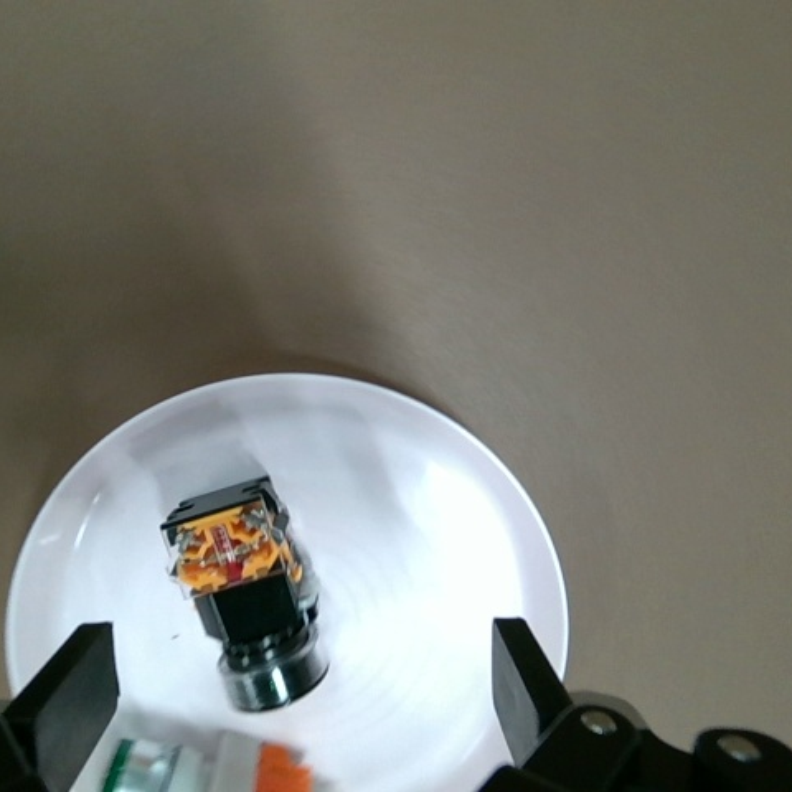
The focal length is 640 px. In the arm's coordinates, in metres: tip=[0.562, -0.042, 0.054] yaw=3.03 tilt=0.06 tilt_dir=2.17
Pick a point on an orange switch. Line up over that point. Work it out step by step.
Orange switch: pixel (241, 586)
Spot straight below the gripper: (305, 551)
Gap right in the image ≈ -0.020 m
Gap up in the image ≈ -0.002 m
Image right, in the arm's axes = (cos(yaw), sin(yaw)) = (cos(3.03), sin(3.03)) = (-0.994, 0.111)
Image up, in the arm's axes = (-sin(yaw), cos(yaw)) = (-0.111, -0.994)
Move = gap right * image right + gap up * image up = -0.020 * (-0.994, 0.111) + (-0.002) * (-0.111, -0.994) = (0.020, 0.000) m
Target = tip + move = (0.562, -0.042) + (0.020, 0.000) = (0.582, -0.042) m
Distance to move = sqrt(0.020^2 + 0.000^2) = 0.02000 m
Lined up to begin with (within 0.02 m)? 0.02000 >= 0.02, so no
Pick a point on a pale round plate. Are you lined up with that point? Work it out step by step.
Pale round plate: pixel (441, 495)
Spot straight below the gripper: (305, 551)
Gap right in the image ≈ 0.046 m
Gap up in the image ≈ 0.017 m
Image right, in the arm's axes = (cos(yaw), sin(yaw)) = (cos(3.03), sin(3.03)) = (-0.994, 0.111)
Image up, in the arm's axes = (-sin(yaw), cos(yaw)) = (-0.111, -0.994)
Move = gap right * image right + gap up * image up = 0.046 * (-0.994, 0.111) + 0.017 * (-0.111, -0.994) = (-0.048, -0.012) m
Target = tip + move = (0.562, -0.042) + (-0.048, -0.012) = (0.514, -0.054) m
Distance to move = sqrt((-0.048)^2 + (-0.012)^2) = 0.049 m
Lined up (within 0.02 m)? 0.049 >= 0.02, so no
